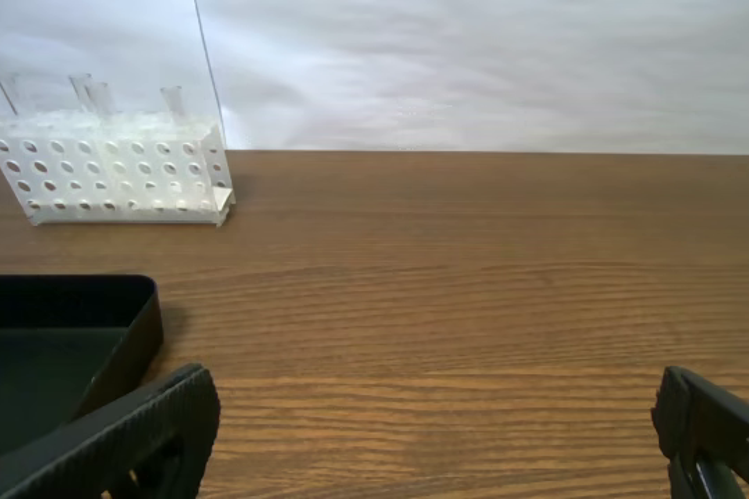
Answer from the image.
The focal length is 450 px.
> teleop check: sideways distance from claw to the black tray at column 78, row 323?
Lining my fingers up with the black tray takes a sideways move of 10.7 inches to the left.
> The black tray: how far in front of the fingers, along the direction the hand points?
The along-axis distance from the fingertips to the black tray works out to 6.3 inches.
